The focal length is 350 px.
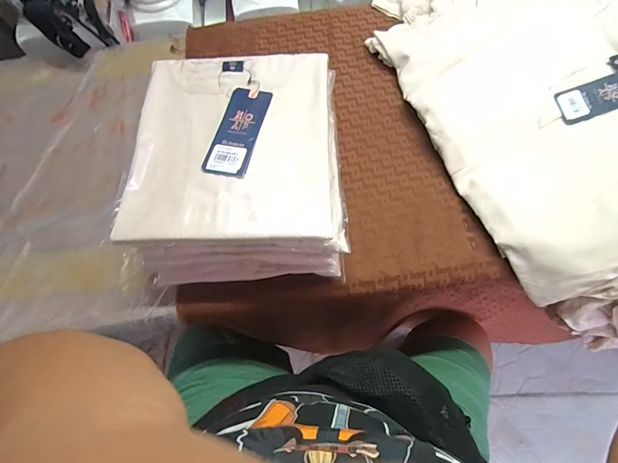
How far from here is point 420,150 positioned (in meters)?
0.478

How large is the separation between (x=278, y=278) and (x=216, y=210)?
107mm

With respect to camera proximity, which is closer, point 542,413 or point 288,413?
point 288,413

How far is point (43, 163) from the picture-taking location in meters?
0.523

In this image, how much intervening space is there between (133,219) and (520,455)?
107.0 centimetres

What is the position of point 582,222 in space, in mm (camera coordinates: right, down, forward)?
(293, -9, 361)

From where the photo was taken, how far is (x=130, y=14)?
66.8cm

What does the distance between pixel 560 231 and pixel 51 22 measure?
0.743m

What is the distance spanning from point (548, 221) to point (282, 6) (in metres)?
0.622

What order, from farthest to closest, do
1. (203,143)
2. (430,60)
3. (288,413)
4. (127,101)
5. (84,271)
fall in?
(127,101), (430,60), (84,271), (203,143), (288,413)

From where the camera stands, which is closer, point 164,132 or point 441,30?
point 164,132

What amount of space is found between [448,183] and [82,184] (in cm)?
51.1

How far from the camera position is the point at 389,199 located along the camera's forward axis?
447 mm

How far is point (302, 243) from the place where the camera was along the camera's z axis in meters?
0.347

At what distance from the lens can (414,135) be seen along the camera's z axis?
49.0 cm

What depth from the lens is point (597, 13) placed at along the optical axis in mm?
485

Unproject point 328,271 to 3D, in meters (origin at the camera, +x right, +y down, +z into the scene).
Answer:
(0.023, 0.044, 0.381)

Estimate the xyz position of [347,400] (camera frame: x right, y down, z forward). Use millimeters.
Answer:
(42, 181, 372)

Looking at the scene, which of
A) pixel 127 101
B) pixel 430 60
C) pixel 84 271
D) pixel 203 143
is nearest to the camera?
pixel 203 143

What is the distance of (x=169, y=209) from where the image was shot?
0.339 meters

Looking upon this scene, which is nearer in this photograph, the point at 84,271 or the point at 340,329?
the point at 84,271

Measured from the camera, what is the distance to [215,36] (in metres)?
0.589

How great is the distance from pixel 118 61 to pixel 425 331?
2.363ft
